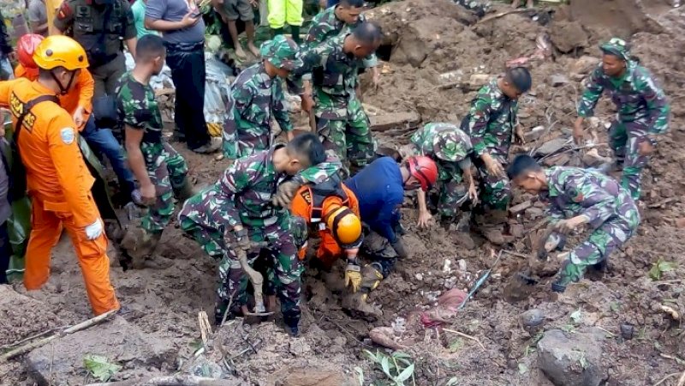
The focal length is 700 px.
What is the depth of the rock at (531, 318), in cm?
460.9
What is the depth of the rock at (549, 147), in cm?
733.2
